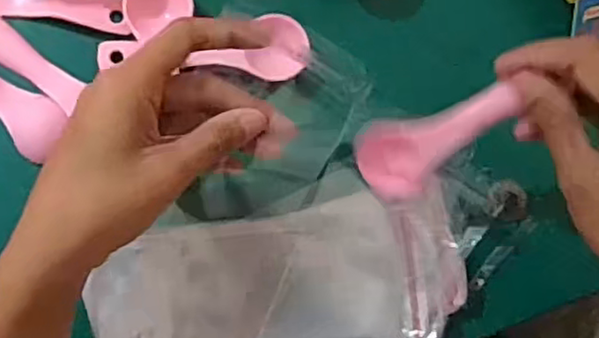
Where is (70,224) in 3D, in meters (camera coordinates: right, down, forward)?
(-0.089, 0.022, 0.254)

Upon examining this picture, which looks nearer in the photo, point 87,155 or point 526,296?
point 87,155

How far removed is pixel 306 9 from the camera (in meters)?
0.39

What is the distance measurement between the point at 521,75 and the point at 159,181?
0.16 metres

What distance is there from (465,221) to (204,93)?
0.16 meters

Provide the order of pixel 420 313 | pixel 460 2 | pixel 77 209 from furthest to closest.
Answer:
pixel 460 2
pixel 420 313
pixel 77 209

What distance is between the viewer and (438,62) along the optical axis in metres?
0.40

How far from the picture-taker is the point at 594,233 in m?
0.28

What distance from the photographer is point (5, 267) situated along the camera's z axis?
0.26m

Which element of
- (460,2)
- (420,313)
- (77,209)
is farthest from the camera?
(460,2)

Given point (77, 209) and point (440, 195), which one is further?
point (440, 195)

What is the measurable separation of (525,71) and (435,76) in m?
0.12

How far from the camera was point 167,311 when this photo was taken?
0.35 m

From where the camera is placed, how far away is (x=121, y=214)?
0.860 ft

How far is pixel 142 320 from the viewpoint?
1.137 ft

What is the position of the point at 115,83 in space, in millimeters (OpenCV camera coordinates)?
(-74, -34, 266)

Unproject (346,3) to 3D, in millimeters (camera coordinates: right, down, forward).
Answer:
(28, -98, 393)

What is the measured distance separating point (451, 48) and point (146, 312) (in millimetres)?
237

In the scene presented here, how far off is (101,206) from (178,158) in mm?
36

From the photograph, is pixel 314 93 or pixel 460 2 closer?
pixel 314 93

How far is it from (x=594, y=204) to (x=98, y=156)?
204mm

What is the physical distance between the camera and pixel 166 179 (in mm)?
269

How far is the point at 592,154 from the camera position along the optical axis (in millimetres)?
273
